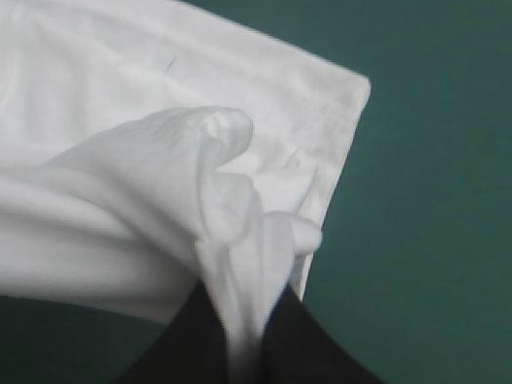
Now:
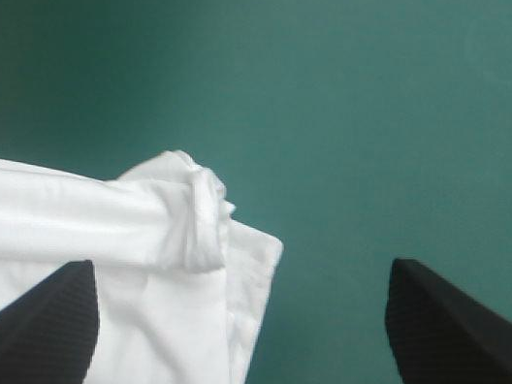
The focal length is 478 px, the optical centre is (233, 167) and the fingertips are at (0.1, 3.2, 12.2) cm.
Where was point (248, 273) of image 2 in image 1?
[331, 118]
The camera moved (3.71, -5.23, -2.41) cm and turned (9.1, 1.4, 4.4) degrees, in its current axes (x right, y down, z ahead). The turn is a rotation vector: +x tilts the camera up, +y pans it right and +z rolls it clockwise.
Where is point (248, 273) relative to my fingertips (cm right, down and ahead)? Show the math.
In image 1: (331, 118)
Lens distortion: small
With the camera's turn undone = (331, 118) rotated by (-9.1, -1.4, -4.4) degrees = (317, 187)
Disparity in y = 187 - 273 = -86 px
Pixels from centre = 187 - 167 = 20 px
Depth = (focal length × move down - pixels from centre × move ahead) / disparity = (478 × (-5.23) - 20 × (-2.41)) / (-86) = (-2499.94 - (-48.2)) / (-86) = -2451.74 / (-86) = 28.5 cm
Right of the camera = (x - centre x) × depth / focal length = (248 - 233) × 28.5 / 478 = 0.9 cm
Down from the camera = (y - centre y) × depth / focal length = (273 - 167) × 28.5 / 478 = 6.3 cm
Offset = (right, down, depth) - fingertips = (0.9, 6.3, 28.5) - (0.1, 3.2, 12.2) = (0.8, 3.1, 16.3) cm
Would the fingertips close on that exact spot? no
